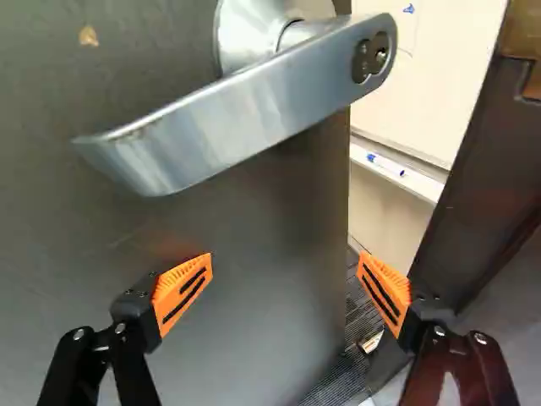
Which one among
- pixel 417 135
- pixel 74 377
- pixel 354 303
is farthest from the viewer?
pixel 354 303

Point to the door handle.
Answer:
(245, 105)

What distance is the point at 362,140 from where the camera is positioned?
0.674 m

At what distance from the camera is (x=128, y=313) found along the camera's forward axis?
10.5cm

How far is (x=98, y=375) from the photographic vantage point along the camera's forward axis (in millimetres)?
98

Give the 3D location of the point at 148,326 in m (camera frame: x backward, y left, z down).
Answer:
(-0.111, 0.072, 0.064)

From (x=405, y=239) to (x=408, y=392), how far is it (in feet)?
3.109

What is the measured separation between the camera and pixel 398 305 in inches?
4.79

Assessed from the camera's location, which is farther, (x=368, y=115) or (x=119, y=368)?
(x=368, y=115)

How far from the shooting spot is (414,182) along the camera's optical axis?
0.507 m

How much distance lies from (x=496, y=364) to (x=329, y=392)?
35.67 inches

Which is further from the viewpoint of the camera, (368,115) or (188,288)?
(368,115)

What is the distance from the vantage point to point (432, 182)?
49.1 centimetres

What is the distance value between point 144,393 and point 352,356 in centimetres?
96.9

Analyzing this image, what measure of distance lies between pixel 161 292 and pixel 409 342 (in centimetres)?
15.0

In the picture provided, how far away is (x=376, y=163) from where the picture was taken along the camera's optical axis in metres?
0.593

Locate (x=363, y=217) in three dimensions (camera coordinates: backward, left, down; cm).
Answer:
(-105.5, -44.8, 2.6)

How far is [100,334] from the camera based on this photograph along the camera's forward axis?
0.348 ft
